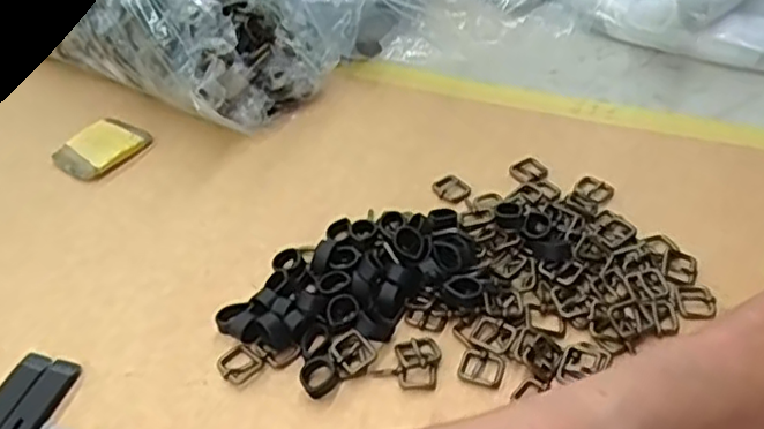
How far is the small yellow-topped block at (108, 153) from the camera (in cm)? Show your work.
Edge pixels: (63, 171), (133, 125)
Actual size ≈ 5.9 cm
Size in pixels = √((133 − 63)² + (171 − 125)²) = 84 px
Focal length ≈ 720 px
Distance = focal length × actual size ÷ size in pixels = 720 × 5.9 ÷ 84 = 50.6 cm
